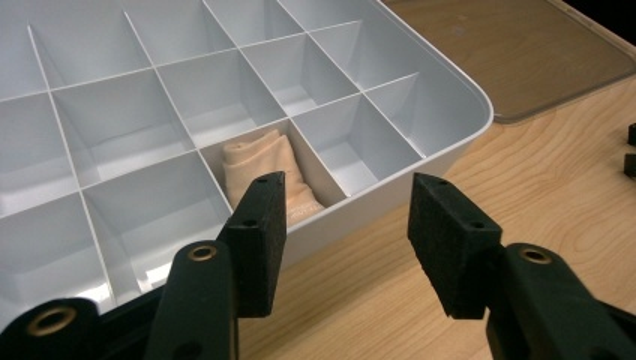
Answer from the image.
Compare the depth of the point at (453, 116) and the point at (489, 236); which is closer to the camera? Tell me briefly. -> The point at (489, 236) is closest.
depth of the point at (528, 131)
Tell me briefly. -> It's roughly 32.9 centimetres from the lens.
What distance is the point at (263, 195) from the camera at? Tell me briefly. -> Depth: 8.8 centimetres.
